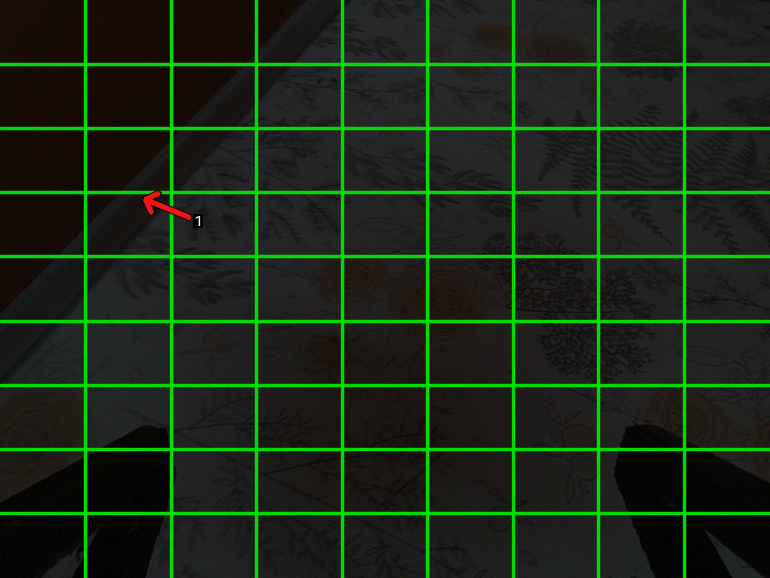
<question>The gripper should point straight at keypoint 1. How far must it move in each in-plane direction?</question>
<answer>Relative to where the gripper currently aims, keypoint 1 lies 135 millimetres left and 2 millimetres up.</answer>
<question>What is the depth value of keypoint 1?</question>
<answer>From where the picture was taken, keypoint 1 is about 254 millimetres away.</answer>
